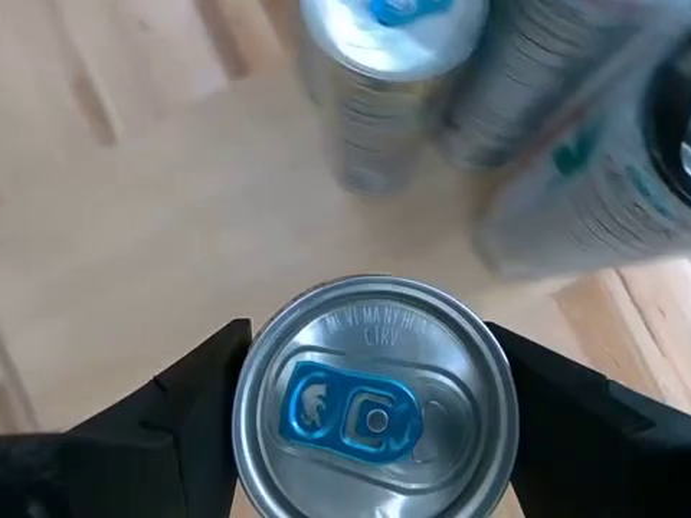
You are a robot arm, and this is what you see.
The spot at pixel (x=395, y=173) lies at roughly 0.23 m from the camera.
Given the spot at pixel (x=367, y=167) and the spot at pixel (x=159, y=104), the farther one from the lens is the spot at pixel (x=159, y=104).
The spot at pixel (x=323, y=453) has a depth from the camera of 0.08 m.
The range from the camera to the spot at pixel (x=200, y=423) is 0.07 m.
